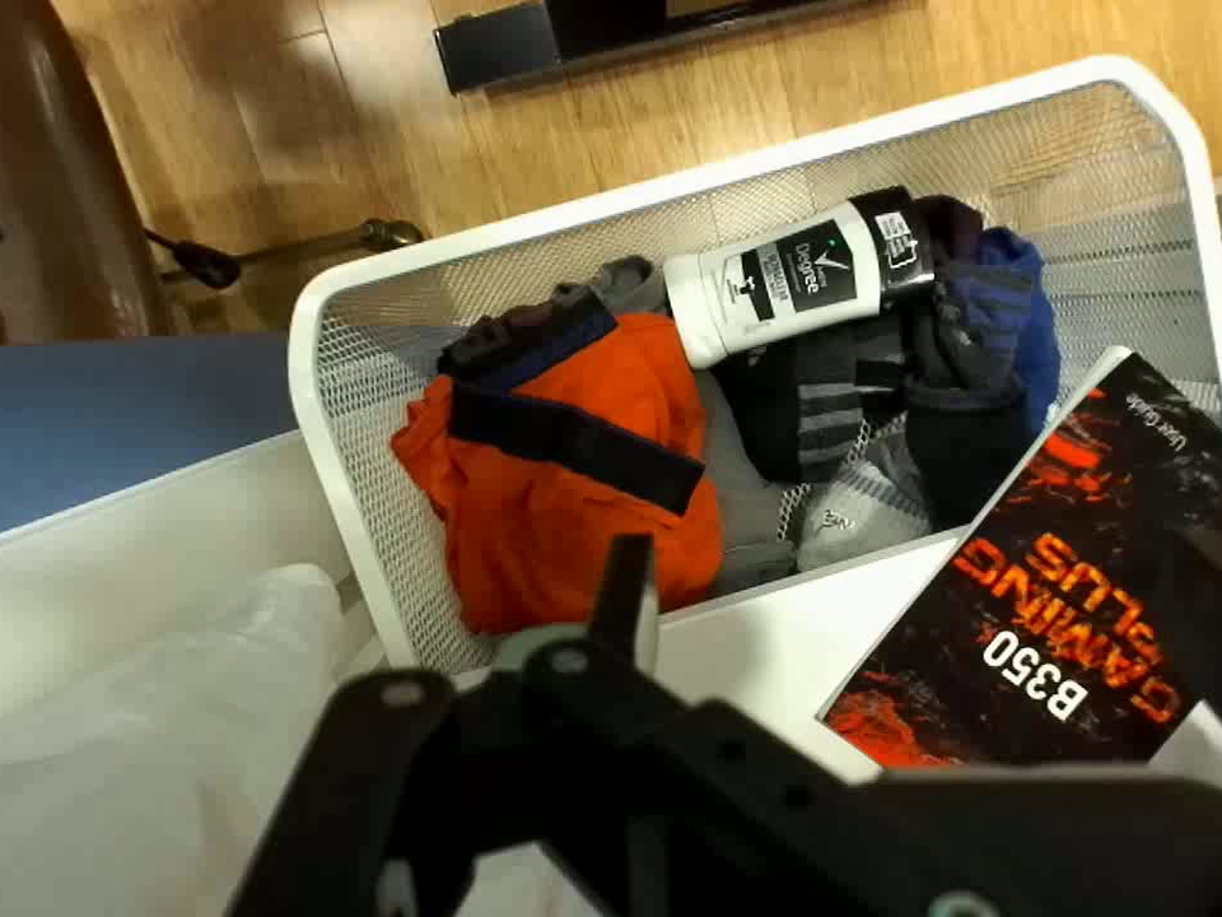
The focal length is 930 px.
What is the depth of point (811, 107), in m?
1.280
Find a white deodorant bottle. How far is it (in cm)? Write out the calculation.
Pixel: (812, 275)
Endpoints: (674, 319), (927, 235)
Size in the image = √((927 − 674)² + (319 − 235)²) = 267 px
Physical size ≈ 14.5 cm
Distance from the camera = focal length × physical size / size in the image = 930 × 14.5 / 267 = 50.5 cm
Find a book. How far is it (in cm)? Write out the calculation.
Pixel: (1016, 673)
Endpoints: (968, 529), (1193, 707)
Size in the image = √((1193 − 968)² + (707 − 529)²) = 287 px
Physical size ≈ 13.4 cm
Distance from the camera = focal length × physical size / size in the image = 930 × 13.4 / 287 = 43.4 cm
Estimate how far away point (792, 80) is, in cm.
127.1
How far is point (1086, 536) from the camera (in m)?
0.413
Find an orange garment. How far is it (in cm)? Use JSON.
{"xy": [536, 517], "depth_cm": 48.1}
